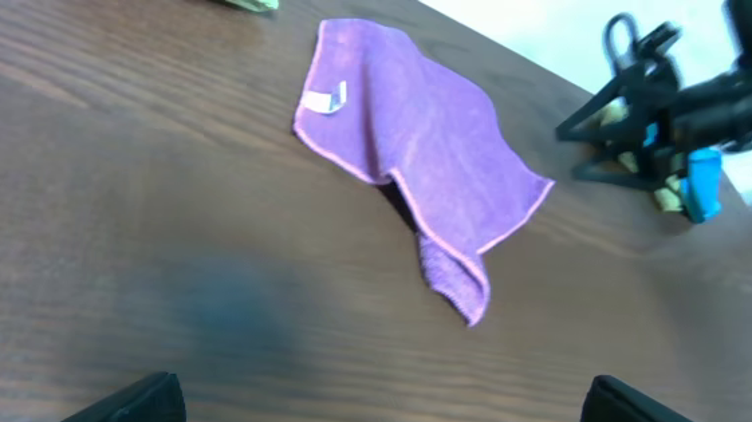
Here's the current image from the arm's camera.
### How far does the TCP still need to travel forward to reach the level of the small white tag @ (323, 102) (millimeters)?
304 millimeters.

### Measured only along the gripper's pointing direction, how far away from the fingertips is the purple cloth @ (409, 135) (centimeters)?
28.1 centimeters.

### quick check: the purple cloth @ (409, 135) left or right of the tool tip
Right.

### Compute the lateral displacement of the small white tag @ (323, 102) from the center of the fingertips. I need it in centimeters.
Left by 4.5 centimeters.

